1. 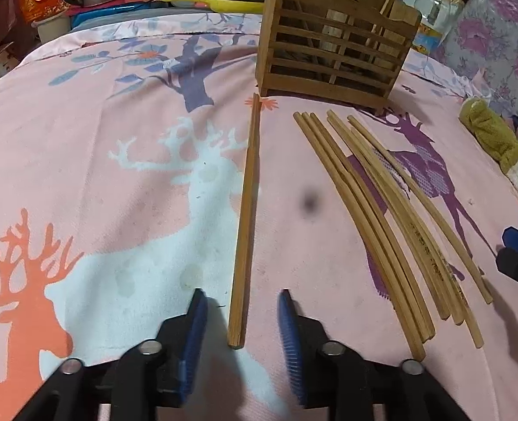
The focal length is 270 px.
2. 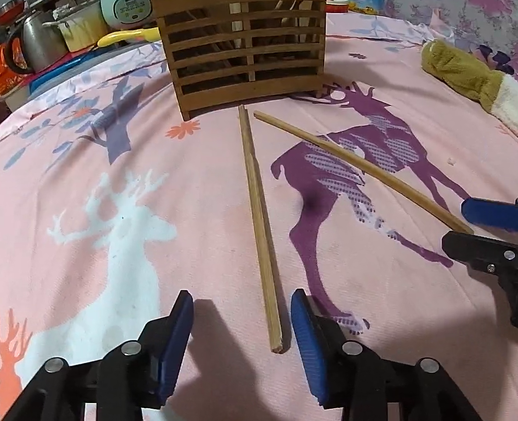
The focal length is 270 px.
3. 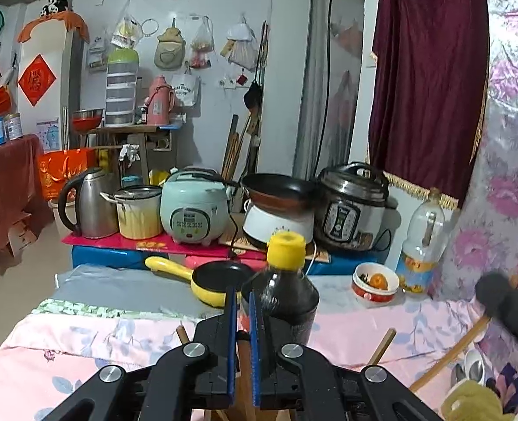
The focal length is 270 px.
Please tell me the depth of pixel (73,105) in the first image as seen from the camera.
7.8 inches
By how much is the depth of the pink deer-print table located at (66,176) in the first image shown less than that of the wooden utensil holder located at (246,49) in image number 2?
2.0 inches
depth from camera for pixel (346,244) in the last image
32.0 inches
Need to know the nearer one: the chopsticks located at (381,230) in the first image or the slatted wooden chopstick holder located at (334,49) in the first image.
The chopsticks
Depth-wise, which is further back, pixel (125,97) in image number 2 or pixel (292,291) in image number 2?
Pixel (125,97) in image number 2
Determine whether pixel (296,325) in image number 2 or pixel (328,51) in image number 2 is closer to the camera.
Pixel (296,325) in image number 2
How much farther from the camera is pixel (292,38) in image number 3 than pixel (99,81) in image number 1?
61.8 inches
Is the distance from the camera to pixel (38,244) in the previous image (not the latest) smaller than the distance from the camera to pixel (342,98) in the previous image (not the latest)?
Yep
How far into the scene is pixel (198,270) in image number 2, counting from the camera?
5.3 inches
